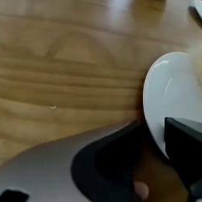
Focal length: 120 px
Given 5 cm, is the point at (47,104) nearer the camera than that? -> No
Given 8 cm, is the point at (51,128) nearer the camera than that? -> No
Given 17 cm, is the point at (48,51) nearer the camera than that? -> Yes
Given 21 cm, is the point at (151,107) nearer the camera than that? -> Yes
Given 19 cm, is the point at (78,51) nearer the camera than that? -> Yes
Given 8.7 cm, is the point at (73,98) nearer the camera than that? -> No
